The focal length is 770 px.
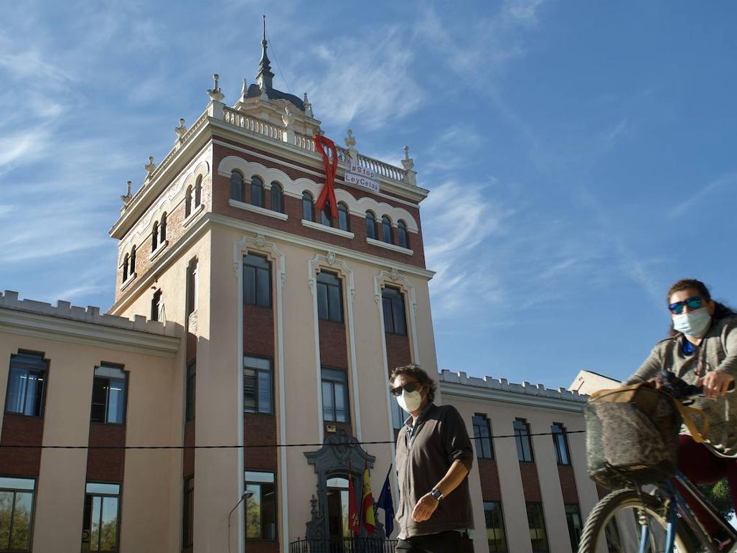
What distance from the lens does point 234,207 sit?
2441 cm

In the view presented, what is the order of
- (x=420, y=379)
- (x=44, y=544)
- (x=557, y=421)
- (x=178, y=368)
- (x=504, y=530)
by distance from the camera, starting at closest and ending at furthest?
(x=420, y=379), (x=44, y=544), (x=178, y=368), (x=504, y=530), (x=557, y=421)

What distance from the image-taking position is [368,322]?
2590cm

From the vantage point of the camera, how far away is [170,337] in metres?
23.7

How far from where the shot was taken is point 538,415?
3198 cm

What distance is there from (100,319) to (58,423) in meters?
3.46

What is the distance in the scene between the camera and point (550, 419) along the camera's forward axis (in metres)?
32.3

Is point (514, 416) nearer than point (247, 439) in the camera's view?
No

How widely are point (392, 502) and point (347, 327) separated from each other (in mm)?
5658

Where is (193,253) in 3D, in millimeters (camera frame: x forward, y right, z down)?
(24391, -5481, -731)

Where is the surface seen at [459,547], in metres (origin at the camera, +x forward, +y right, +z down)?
(5.29, 0.62, 1.85)

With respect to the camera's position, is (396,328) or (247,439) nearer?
(247,439)

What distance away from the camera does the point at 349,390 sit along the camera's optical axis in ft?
79.3

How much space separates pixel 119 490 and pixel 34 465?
7.56 ft

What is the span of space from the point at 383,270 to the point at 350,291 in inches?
77.3

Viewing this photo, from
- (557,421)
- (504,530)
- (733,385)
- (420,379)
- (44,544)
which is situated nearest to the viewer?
(733,385)

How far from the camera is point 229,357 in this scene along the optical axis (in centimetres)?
2223

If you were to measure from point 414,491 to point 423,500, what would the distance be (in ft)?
1.42

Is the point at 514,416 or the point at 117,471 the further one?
the point at 514,416

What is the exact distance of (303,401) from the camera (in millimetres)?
23047

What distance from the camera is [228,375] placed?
868 inches

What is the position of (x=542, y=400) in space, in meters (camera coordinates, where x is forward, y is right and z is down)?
(32.13, 7.26, 5.16)

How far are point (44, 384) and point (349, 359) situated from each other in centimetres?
889
